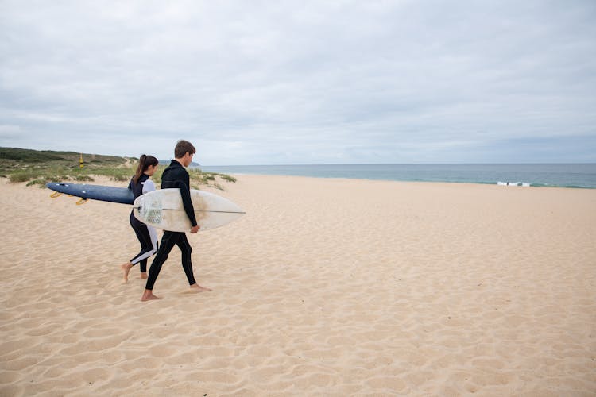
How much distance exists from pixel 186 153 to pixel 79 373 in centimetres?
245

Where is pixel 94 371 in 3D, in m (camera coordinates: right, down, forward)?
(-1.77, 1.51, 2.66)

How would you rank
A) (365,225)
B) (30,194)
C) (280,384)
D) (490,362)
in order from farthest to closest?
(30,194), (365,225), (490,362), (280,384)

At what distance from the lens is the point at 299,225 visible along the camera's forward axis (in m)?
9.57

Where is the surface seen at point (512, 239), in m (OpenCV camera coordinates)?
(5.98, 1.14, 8.55)

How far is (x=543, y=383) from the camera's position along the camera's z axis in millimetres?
2812

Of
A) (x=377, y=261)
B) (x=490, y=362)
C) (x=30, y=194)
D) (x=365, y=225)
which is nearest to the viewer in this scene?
(x=490, y=362)

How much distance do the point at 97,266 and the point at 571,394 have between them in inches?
255

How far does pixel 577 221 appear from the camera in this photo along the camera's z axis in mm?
11539

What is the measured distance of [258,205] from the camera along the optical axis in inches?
528

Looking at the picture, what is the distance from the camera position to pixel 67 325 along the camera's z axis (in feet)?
11.1

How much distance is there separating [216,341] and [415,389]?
6.43 feet

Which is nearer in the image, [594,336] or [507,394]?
[507,394]

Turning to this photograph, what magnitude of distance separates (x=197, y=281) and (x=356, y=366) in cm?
293

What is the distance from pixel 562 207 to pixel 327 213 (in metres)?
12.8

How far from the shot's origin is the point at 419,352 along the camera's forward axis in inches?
126

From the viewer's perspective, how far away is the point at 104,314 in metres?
3.67

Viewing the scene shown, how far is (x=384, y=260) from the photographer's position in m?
6.30

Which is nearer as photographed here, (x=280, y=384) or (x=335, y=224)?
(x=280, y=384)

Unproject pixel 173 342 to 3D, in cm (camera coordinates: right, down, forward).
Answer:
(-128, 149, 315)

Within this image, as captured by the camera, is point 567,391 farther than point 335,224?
No

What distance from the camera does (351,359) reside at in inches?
119

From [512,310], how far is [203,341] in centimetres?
410
